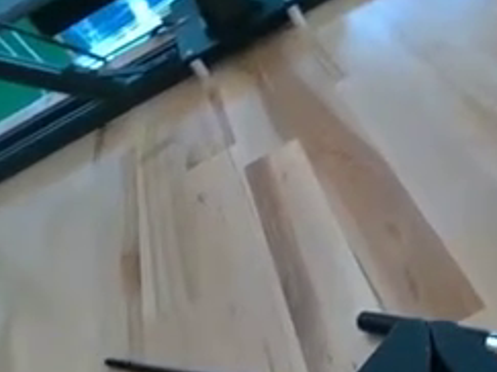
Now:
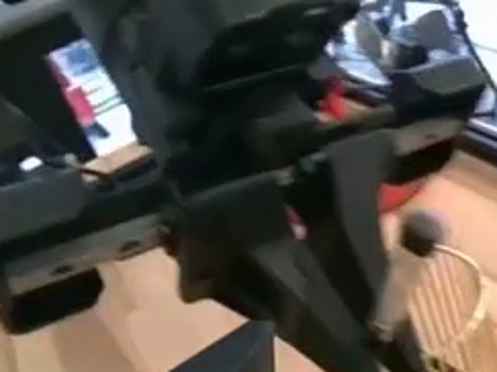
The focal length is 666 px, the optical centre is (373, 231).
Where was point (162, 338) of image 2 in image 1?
[374, 100]
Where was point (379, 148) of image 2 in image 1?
out of view
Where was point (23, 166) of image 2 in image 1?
out of view
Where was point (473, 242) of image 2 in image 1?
out of view
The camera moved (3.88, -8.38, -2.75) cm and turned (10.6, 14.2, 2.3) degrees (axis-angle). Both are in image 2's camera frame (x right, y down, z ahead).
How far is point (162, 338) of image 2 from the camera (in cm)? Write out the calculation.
Match in image 1: (374, 100)
Lens distortion: small
Corrected for the turn = (374, 100) rotated by (-10.6, -14.2, -2.3) degrees = (204, 227)
Shift in y = 227 - 338 = -111 px
Pixels from centre = 227 - 231 = -4 px
Depth = (focal length * move down - pixels from centre * move ahead) / shift = (666 * (-8.38) - (-4) * (-2.75)) / (-111) = (-5581.08 - 11) / (-111) = -5592.08 / (-111) = 50.4 cm
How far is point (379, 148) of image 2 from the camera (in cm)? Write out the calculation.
Match in image 1: out of view, so can't triangulate
Depth: about 21.7 cm
